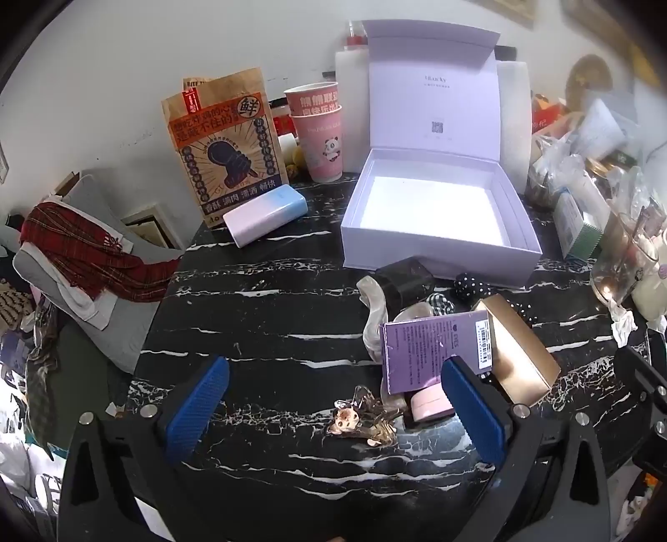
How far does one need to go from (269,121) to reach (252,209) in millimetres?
137

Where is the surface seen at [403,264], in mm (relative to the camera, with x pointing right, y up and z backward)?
(70, 17, -244)

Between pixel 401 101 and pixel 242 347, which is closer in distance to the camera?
pixel 242 347

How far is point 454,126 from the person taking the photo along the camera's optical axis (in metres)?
0.323

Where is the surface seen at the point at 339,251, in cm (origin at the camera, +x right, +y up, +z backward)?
(0.9, 3.9, -31.9)

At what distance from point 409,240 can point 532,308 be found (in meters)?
0.168

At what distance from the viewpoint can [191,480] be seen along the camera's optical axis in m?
0.158

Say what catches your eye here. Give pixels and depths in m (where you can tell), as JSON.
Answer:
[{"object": "paper snack bag", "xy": [227, 146], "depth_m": 0.316}, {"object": "black marble table", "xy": [271, 317], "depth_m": 0.268}, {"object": "open white gift box", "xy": [438, 242], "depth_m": 0.234}, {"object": "keychain charm", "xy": [363, 421], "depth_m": 0.164}, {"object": "red scarf", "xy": [88, 254]}, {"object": "pink-blue power bank", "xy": [267, 215], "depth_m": 0.341}]

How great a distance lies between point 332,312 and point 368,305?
0.039 m

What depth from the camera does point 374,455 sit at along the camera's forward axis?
0.168m

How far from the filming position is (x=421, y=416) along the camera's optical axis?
0.497 feet

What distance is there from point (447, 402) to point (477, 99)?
432 mm

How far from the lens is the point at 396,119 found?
34.8 cm

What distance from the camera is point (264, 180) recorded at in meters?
0.377

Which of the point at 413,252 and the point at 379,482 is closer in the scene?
the point at 379,482

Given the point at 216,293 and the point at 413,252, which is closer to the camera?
the point at 413,252

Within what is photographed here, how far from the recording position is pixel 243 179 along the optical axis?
35.9 cm

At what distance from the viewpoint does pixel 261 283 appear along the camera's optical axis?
302 mm
